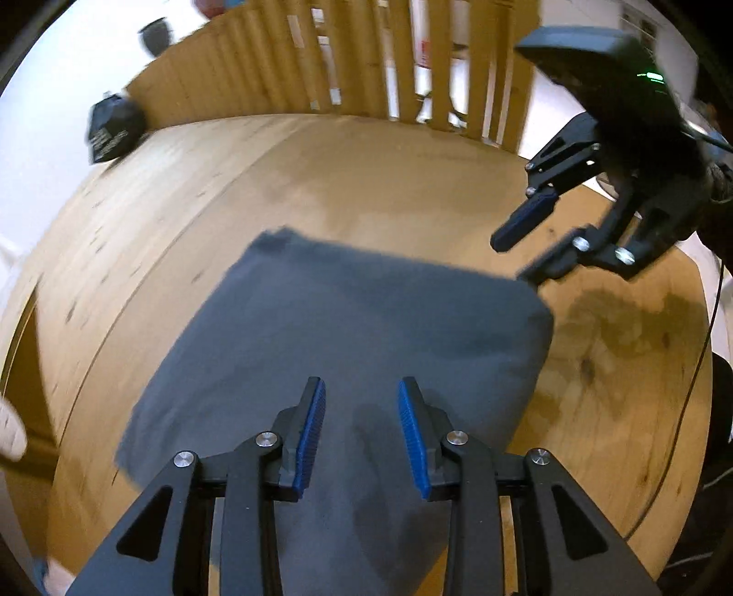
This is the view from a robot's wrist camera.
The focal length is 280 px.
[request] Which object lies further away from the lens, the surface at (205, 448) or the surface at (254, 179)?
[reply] surface at (254, 179)
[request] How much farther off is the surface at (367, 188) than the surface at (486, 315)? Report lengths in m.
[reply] 0.153
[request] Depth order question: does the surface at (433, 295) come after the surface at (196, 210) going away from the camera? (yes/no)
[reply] no
